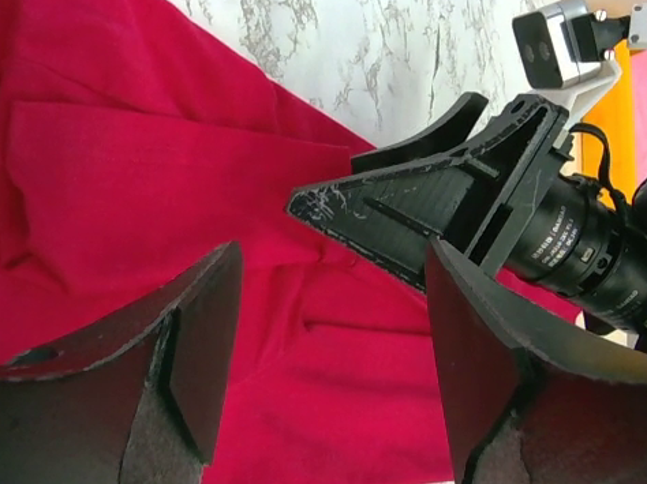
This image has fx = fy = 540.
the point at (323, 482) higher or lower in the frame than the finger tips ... Lower.
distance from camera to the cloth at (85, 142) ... 220 mm.
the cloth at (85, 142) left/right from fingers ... Left: 102 mm.
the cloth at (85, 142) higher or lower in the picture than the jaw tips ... Higher.
